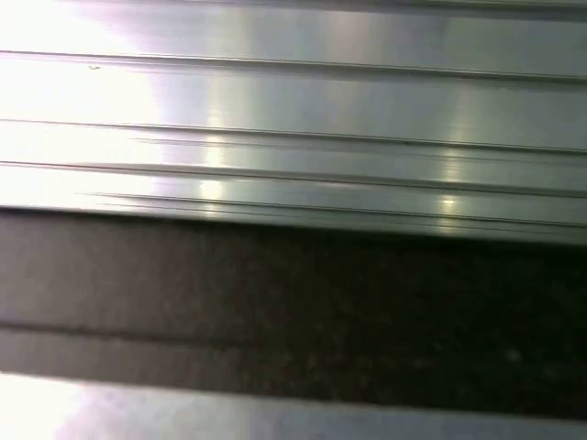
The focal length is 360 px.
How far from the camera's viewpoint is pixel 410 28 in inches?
7.70

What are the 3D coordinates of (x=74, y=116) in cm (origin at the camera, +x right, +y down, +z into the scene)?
(-12.3, -6.3, 20.5)

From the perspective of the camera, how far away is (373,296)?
18.0 centimetres

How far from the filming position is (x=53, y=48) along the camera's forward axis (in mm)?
204

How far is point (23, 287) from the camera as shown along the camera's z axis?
0.189 m

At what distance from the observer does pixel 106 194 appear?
217 mm

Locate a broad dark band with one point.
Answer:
[303,313]

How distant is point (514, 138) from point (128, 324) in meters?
0.220

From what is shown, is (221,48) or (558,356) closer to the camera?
(558,356)

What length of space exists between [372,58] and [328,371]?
0.534 feet

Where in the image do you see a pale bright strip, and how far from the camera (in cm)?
(184, 417), 18.0 cm

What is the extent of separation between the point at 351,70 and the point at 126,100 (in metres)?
0.126

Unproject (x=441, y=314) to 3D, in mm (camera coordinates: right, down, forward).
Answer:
(73, 43, 175)

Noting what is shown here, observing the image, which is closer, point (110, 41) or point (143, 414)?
point (143, 414)

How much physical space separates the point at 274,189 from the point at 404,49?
10.4 centimetres

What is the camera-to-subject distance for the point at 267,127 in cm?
19.9

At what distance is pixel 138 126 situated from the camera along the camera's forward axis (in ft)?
0.667

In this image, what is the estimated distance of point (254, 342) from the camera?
172 millimetres
